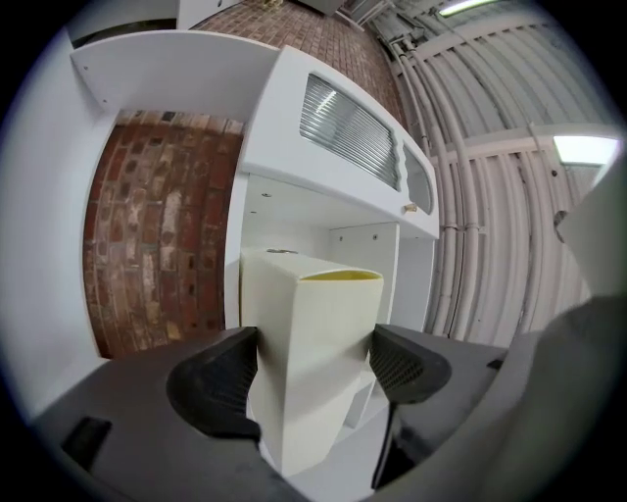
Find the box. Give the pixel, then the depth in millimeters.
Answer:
[308,324], 63 millimeters

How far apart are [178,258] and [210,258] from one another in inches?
3.69

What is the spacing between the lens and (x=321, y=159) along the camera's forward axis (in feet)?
0.591

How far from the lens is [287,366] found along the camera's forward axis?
6.1cm

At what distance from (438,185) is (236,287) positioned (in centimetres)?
156.8

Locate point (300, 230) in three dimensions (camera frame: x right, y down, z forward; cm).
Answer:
(-4.7, -6.7, 46.5)

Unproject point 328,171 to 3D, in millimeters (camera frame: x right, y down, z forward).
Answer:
(19, -110, 186)

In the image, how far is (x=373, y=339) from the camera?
8.2 centimetres

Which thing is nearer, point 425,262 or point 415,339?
point 415,339

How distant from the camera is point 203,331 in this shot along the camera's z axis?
37.0 centimetres

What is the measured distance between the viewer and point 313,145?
6.80 inches

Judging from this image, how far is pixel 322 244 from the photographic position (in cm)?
51.3

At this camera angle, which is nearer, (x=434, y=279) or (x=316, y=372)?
(x=316, y=372)

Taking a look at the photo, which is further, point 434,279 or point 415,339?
point 434,279

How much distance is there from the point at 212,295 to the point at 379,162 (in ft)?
1.852

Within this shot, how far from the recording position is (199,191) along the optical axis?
35.6 centimetres

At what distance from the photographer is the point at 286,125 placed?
152 mm

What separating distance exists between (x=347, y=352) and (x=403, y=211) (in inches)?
12.86
